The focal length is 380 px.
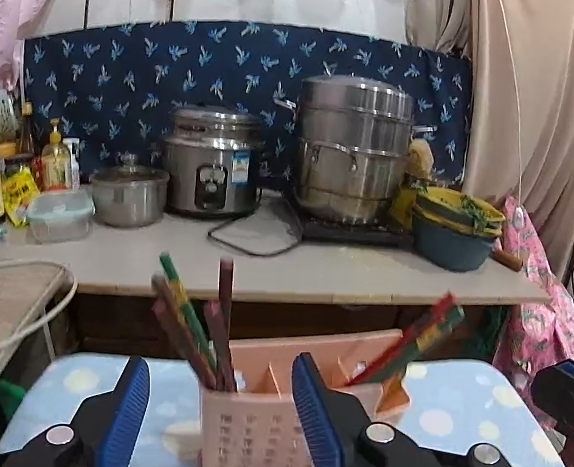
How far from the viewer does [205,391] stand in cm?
23.7

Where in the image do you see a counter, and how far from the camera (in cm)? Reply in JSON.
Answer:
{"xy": [340, 277], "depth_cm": 69.1}

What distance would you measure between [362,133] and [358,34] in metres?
0.490

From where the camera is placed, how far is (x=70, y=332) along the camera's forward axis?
2.208ft

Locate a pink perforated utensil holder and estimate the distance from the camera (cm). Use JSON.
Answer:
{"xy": [255, 448], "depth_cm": 26.3}

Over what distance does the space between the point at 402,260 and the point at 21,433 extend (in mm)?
780

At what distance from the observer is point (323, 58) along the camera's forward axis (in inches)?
40.90

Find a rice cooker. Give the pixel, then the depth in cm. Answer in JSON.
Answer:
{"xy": [215, 168], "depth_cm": 82.4}

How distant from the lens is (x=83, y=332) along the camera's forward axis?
0.689 m

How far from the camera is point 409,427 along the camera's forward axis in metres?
0.393

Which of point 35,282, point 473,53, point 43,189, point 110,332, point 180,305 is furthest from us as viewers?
point 473,53

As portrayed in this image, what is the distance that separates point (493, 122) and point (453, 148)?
0.569 feet

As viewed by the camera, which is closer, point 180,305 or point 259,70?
point 180,305

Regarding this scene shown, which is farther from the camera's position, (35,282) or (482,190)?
(482,190)

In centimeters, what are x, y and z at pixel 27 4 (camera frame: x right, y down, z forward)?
(-70.2, -69.9, 74.0)

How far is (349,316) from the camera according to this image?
77.5 centimetres

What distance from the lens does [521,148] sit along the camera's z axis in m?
1.084

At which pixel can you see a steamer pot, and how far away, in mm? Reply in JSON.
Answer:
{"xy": [358, 156], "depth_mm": 775}

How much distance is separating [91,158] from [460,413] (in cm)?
116.9

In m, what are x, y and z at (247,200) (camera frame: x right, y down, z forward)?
(-0.096, -0.082, 0.910)

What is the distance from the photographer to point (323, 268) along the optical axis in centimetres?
72.5
